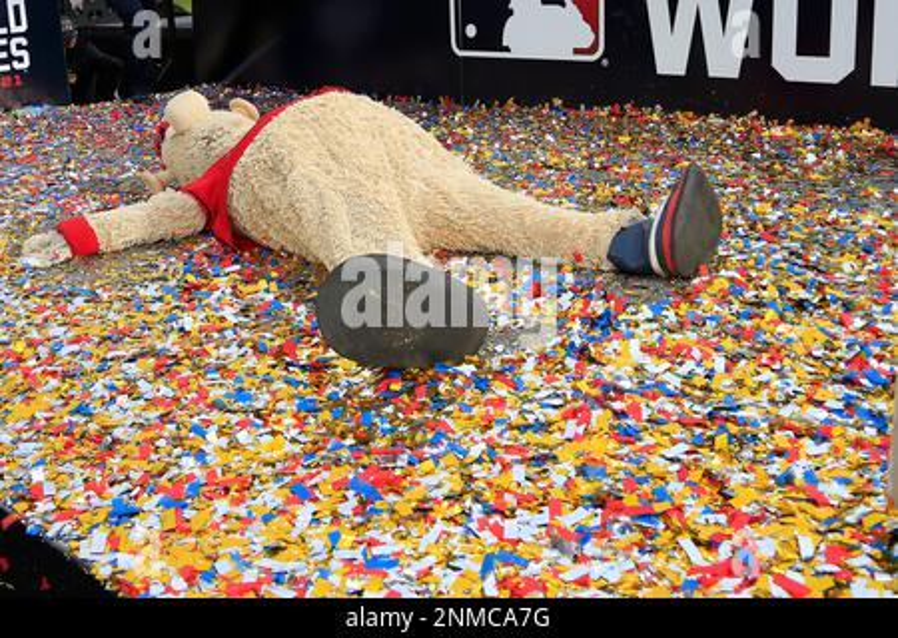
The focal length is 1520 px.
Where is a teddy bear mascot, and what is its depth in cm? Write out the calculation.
Pixel: (376, 220)
Opposite edges: (34, 238), (711, 256)
Apparent size = sqrt((711 - 34)^2 + (256 - 238)^2) = 677 px
True size: about 170.0 cm
Depth = focal length * true size / apparent size = 1520 * 170.0 / 677 = 381.7 cm
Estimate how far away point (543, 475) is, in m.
2.99
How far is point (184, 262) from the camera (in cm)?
408.2
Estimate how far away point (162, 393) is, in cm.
334.0
